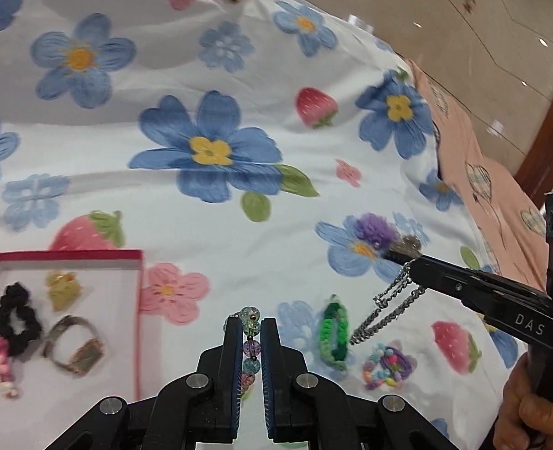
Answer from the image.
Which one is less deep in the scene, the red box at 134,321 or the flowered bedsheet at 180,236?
In the depth comparison of the red box at 134,321 and the flowered bedsheet at 180,236, the closer one is the red box.
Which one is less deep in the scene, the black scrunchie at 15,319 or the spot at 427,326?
In the depth comparison of the black scrunchie at 15,319 and the spot at 427,326, the closer one is the black scrunchie at 15,319.
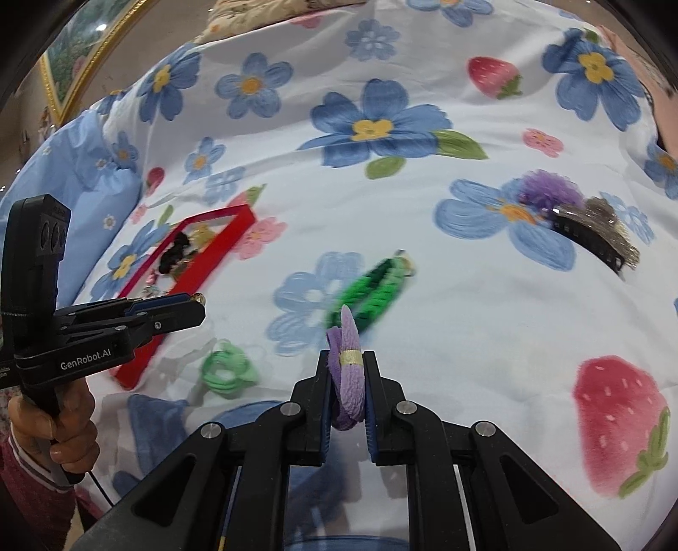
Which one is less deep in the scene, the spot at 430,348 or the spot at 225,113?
In the depth comparison of the spot at 430,348 and the spot at 225,113, the closer one is the spot at 430,348.
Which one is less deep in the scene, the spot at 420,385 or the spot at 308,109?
In the depth comparison of the spot at 420,385 and the spot at 308,109, the closer one is the spot at 420,385.
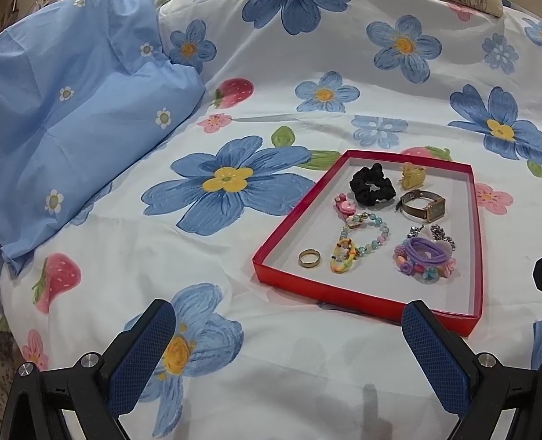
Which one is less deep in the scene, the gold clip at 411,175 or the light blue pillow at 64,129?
In the depth comparison of the gold clip at 411,175 and the light blue pillow at 64,129, the closer one is the gold clip.
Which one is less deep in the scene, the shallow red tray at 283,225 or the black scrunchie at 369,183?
In the depth comparison of the shallow red tray at 283,225 and the black scrunchie at 369,183, the closer one is the shallow red tray.
